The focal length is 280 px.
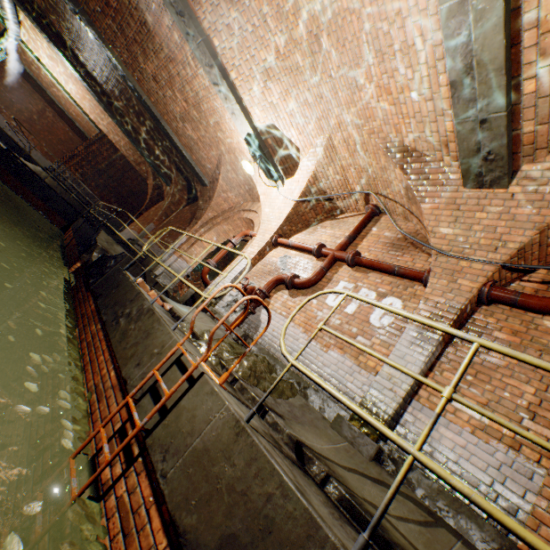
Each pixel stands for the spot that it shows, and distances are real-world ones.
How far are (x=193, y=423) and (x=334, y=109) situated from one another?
5618 mm

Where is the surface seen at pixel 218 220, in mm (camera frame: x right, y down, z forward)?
(-2261, -2209, 11408)

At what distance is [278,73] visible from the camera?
5536mm

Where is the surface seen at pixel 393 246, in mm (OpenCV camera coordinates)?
(2389, -570, 5695)

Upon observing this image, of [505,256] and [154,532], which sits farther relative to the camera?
[505,256]

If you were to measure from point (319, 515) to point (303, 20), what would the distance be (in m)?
6.14

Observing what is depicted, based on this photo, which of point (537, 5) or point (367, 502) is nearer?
point (367, 502)

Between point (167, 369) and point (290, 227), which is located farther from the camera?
point (290, 227)

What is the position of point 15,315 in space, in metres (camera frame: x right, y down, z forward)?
(-7.19, 1.11, 7.96)

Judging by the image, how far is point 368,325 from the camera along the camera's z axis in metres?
4.77

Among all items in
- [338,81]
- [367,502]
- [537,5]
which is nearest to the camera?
[367,502]

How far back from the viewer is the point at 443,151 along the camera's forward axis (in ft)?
14.1

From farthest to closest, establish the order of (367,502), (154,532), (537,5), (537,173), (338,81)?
(338,81) → (537,173) → (537,5) → (367,502) → (154,532)

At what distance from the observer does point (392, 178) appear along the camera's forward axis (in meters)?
5.46

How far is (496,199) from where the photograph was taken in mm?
3984

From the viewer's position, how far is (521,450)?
290 centimetres

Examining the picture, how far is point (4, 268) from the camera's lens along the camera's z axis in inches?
561

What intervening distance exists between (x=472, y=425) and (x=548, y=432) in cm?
65

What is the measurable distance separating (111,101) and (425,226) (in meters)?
14.3

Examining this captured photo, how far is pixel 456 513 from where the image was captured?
2768 mm

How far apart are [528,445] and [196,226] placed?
36.6 ft

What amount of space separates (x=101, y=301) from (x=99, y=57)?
35.7 feet

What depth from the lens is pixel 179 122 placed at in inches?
383
